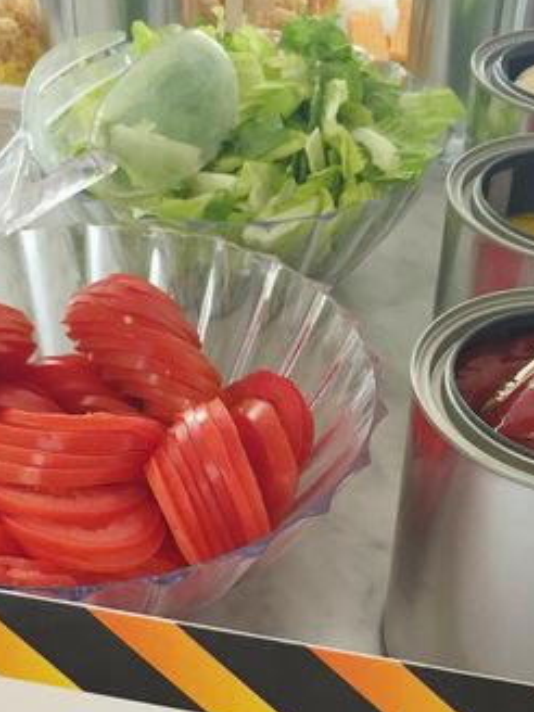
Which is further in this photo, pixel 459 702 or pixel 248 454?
pixel 248 454

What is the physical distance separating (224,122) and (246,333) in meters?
0.19

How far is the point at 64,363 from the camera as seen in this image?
2.24 feet

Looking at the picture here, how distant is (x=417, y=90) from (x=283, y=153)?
0.20 metres

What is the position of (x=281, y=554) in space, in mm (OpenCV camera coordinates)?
(7, 102, 678)

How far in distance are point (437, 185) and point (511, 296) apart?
549 millimetres

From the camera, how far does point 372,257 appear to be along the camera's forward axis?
3.46 ft

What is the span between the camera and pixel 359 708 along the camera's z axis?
460 mm

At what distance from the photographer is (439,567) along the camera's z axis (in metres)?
0.58

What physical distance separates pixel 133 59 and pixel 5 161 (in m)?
0.27

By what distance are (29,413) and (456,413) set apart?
191 millimetres

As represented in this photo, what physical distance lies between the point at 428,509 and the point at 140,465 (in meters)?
0.13

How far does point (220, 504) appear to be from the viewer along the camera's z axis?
1.94 feet

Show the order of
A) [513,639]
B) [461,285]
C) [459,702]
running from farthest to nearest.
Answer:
1. [461,285]
2. [513,639]
3. [459,702]

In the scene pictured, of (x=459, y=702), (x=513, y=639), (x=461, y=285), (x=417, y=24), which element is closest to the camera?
(x=459, y=702)

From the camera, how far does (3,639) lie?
19.2 inches

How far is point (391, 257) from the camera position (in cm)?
106

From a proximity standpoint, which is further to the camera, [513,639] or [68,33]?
[68,33]

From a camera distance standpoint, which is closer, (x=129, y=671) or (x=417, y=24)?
(x=129, y=671)

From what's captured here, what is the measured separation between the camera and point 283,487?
2.05 ft

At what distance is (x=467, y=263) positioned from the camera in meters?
0.75

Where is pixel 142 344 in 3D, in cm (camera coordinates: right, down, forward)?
(-6, -1, 67)

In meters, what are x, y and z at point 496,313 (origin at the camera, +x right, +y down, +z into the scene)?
(0.11, -0.02, 0.64)
